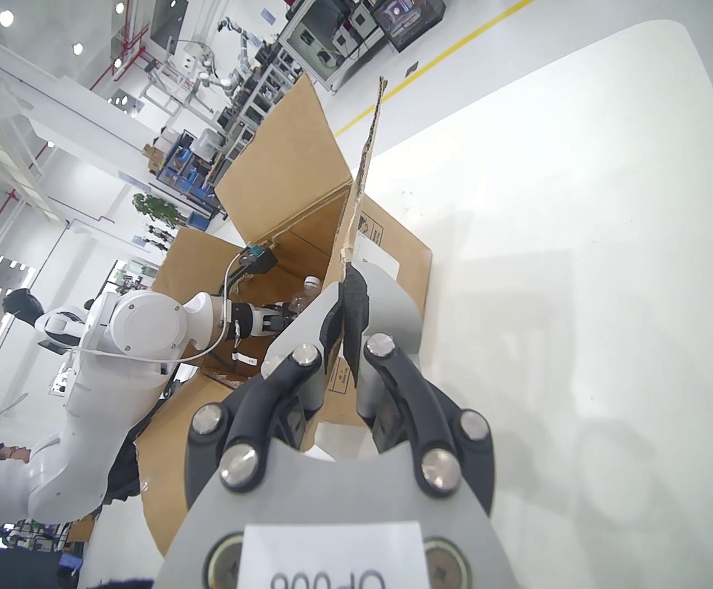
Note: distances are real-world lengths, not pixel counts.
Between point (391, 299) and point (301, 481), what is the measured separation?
65 mm

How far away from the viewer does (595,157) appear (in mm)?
259

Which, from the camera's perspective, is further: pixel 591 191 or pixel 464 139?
pixel 464 139

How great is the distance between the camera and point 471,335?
0.291 meters

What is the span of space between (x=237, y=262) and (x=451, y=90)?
182.8 centimetres

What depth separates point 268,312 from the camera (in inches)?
16.54

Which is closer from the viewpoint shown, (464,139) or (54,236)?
(464,139)

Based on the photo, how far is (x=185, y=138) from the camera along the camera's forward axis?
5.364m

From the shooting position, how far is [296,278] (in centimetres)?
48.6

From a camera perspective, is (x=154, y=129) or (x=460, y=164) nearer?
(x=460, y=164)

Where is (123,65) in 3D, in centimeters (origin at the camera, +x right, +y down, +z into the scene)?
(-476.3, -461.1, 518.1)

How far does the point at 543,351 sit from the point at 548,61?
159.2cm

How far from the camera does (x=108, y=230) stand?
18.970 feet

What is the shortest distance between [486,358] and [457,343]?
1.45 inches

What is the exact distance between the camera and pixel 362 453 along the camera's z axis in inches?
12.84

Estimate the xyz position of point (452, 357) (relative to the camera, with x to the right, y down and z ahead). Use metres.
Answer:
(0.116, 0.084, 0.298)

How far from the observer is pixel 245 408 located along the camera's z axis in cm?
6.6
